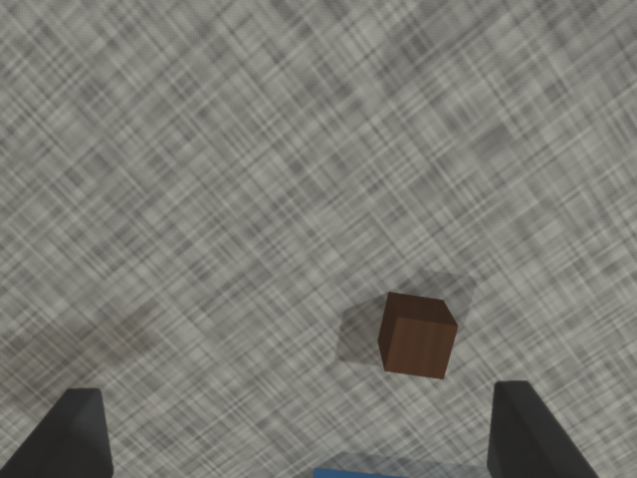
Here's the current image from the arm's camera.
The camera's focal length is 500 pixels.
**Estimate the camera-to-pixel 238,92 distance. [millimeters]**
approx. 210 millimetres

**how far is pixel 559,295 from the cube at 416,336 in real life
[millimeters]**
approx. 78 millimetres

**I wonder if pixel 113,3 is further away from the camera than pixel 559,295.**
nope

